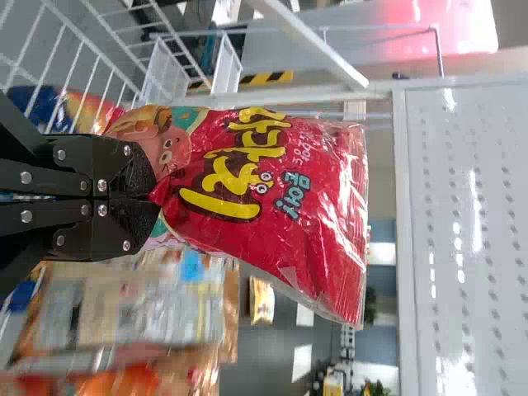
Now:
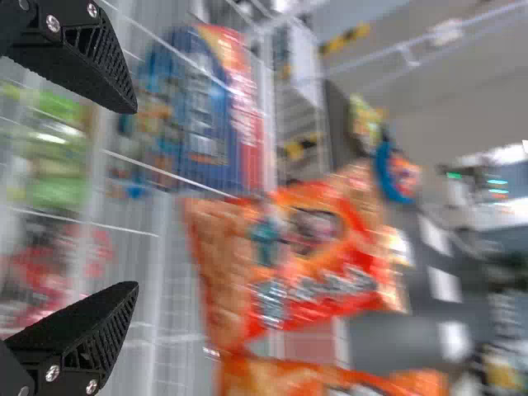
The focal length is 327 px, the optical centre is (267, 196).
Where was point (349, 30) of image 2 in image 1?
[275, 70]
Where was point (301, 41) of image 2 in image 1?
[226, 66]
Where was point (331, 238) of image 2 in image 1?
out of view
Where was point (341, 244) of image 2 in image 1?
out of view
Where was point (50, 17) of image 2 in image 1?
moved
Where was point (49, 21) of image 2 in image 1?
moved
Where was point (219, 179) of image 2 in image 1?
hidden
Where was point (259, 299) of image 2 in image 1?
out of view
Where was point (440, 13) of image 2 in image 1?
hidden
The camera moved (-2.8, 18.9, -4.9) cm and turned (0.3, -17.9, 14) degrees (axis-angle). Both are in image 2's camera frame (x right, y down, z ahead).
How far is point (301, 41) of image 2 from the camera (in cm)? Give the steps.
In image 1: (226, 66)
Lens distortion: small
Corrected for the turn = (226, 66) rotated by (-0.3, 17.9, -14) degrees = (298, 70)
Parallax in y = 70 - 41 = 29 px
Pixels from centre = 70 - 196 = -126 px
Depth = (focal length * move down - pixels from centre * move ahead) / parallax = (327 * 18.9 - (-126) * (-4.9)) / 29 = (6180.3 - 617.4) / 29 = 5562.9 / 29 = 191.8 cm
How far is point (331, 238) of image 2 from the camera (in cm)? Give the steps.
In image 1: out of view, so can't triangulate
Depth by eye ~ 34.6 cm
